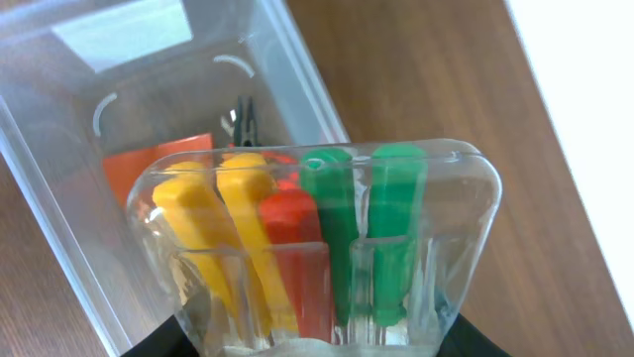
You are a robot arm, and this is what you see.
What's the depth to the spot at (569,178)? [centimetres] Answer: 40.0 cm
For the spot at (115,19) and the spot at (632,220), whose distance to the camera is larger? Answer: the spot at (632,220)
need distance the spot at (223,318) to the spot at (632,220)
[centimetres] Answer: 47.5 cm
Going by depth from the camera, is the spot at (407,78) the nearer one relative to the spot at (223,318)? Write 1 for yes and 0 for no. Answer: 0
What's the straight distance from the spot at (521,41) over to the spot at (115,19)? [centimetres] Answer: 43.1 cm
i need the depth for the spot at (450,26)
[centimetres] Answer: 37.1 cm
How far away does the spot at (521,41) sit from the point where this was shot? [centimetres] Answer: 39.1 cm
